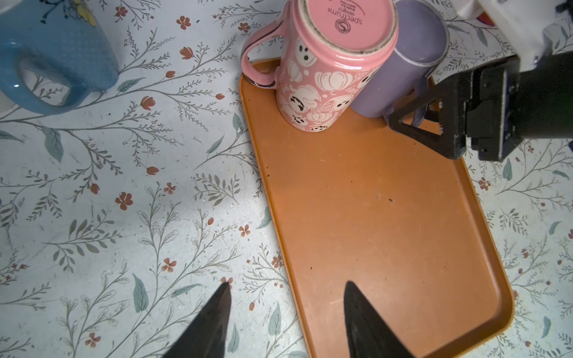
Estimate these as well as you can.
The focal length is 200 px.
If the blue mug at (56, 56) started tipping sideways toward the pink ghost-print mug at (335, 68), which side of the blue mug at (56, 56), right or left as the camera sees it, would need a brace? Answer: Right
If the camera were pointing due south, would the pink ghost-print mug at (335, 68) be west or east of the blue mug at (56, 56)? Answer: West
When laying out callouts, which side of the purple mug at (415, 40), right or left, is nearer the gripper? Answer: Left
Would it be wrong to say the purple mug at (415, 40) is in the right half of the picture? Answer: No
